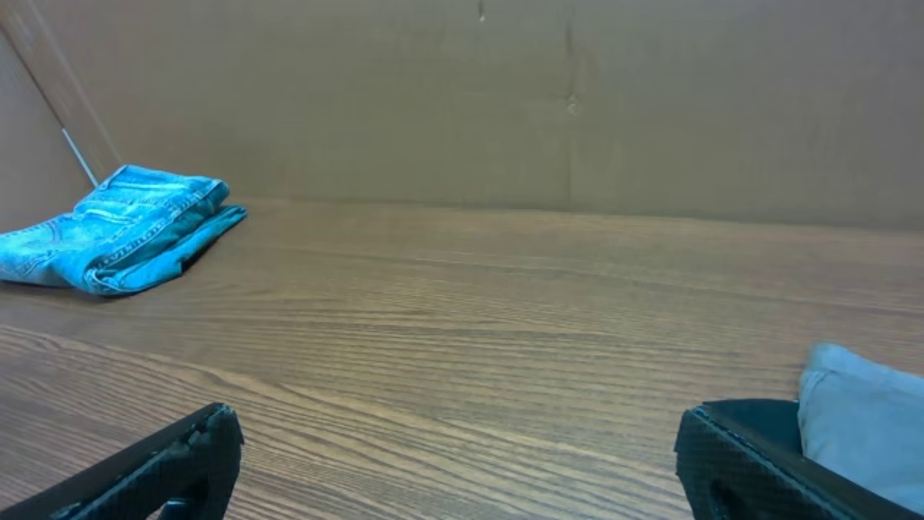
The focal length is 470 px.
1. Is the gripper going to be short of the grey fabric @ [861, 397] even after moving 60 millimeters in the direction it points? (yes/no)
Yes.
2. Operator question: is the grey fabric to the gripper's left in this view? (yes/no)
No.
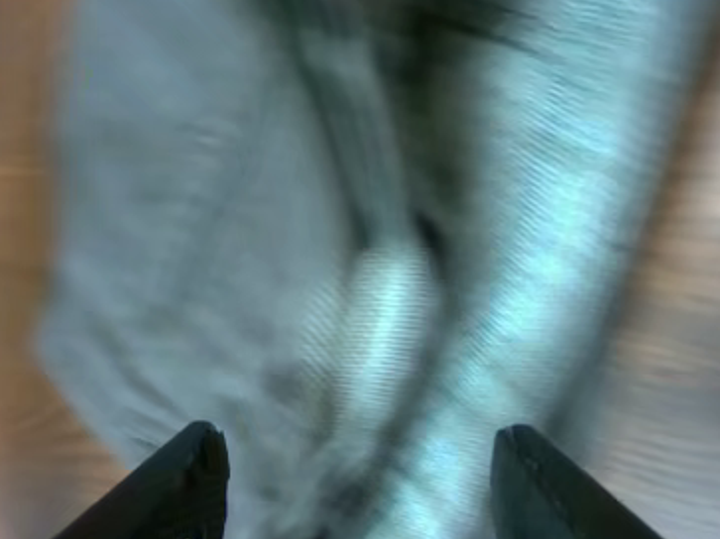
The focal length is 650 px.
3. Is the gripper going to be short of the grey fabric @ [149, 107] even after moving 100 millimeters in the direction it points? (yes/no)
Yes.
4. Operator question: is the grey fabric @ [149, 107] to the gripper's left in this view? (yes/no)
Yes.
